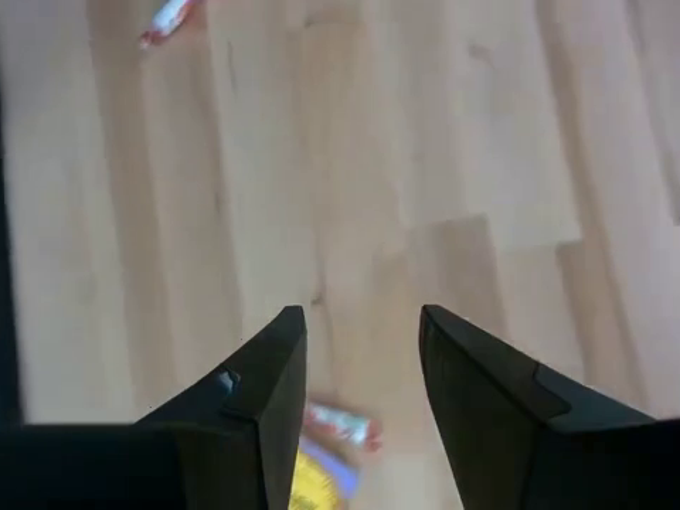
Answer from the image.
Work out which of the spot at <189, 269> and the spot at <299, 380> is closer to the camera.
The spot at <299, 380>.

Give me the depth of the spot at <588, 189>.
230 mm.

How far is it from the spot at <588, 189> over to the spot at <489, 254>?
58 mm.

